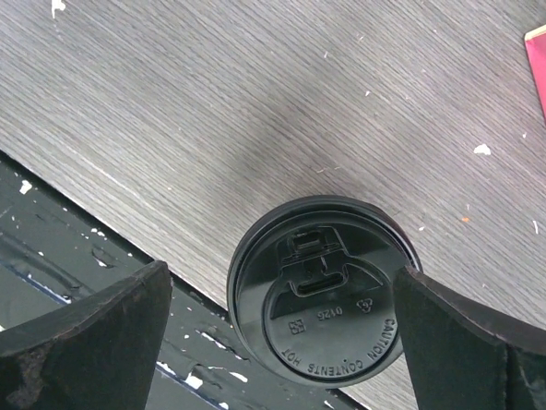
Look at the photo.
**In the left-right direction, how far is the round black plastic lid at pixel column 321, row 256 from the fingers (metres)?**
right 0.017

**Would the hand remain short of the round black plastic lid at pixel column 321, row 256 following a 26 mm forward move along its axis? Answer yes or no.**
No

